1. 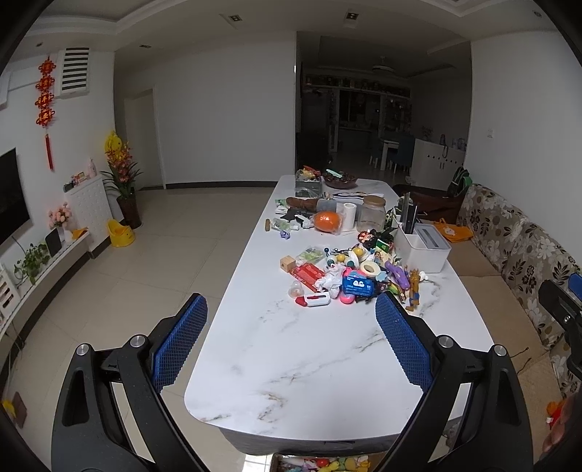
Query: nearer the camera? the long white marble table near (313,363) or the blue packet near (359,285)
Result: long white marble table
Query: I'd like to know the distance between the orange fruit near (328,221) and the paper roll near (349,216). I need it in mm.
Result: 103
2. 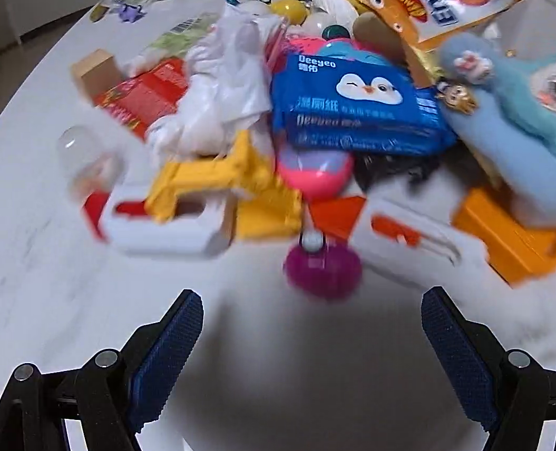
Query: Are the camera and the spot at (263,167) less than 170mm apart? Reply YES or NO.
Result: YES
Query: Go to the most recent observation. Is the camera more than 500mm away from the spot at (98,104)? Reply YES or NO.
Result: NO
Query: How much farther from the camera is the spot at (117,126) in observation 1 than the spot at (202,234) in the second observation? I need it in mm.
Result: 2734
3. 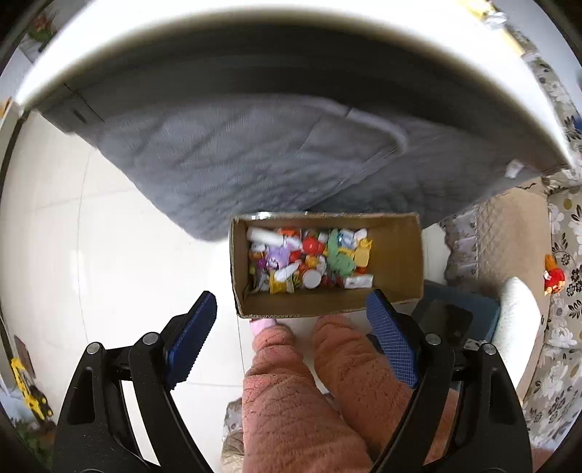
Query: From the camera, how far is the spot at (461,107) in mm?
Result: 119
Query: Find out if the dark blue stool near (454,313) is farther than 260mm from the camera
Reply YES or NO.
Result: YES
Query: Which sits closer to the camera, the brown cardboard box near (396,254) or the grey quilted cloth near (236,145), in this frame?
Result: grey quilted cloth
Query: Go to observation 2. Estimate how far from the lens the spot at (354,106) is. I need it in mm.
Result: 130
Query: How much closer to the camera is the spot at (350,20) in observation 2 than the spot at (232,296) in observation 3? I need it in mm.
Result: 534
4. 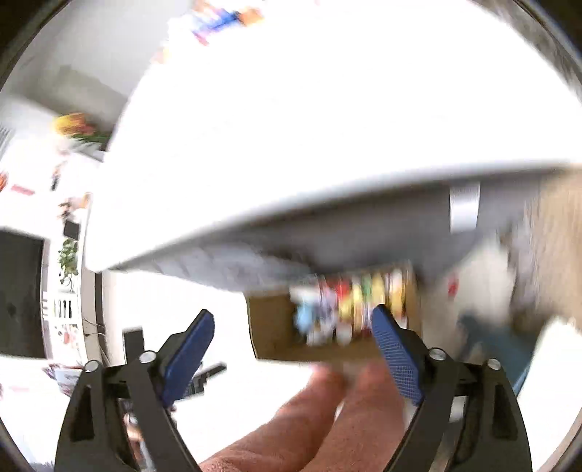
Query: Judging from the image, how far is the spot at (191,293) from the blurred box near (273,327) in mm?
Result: 757
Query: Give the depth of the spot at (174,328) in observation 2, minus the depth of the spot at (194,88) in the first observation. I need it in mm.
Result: -2606
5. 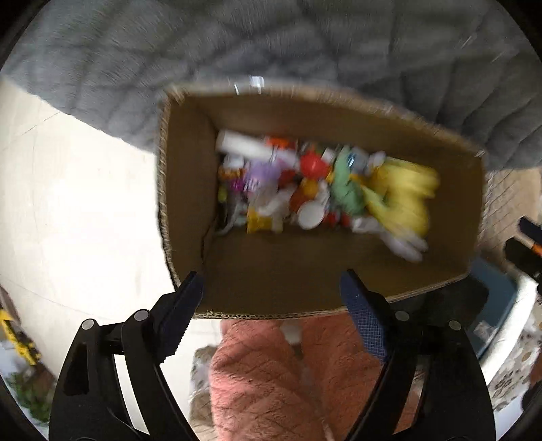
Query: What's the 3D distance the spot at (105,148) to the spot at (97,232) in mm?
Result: 252
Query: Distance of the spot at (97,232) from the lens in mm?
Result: 473
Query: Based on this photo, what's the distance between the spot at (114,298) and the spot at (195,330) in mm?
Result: 307
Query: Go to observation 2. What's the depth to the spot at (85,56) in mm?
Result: 300
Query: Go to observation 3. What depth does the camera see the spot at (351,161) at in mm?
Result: 248
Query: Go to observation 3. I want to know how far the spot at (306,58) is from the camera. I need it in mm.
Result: 97
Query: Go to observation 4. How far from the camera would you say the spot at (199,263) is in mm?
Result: 352
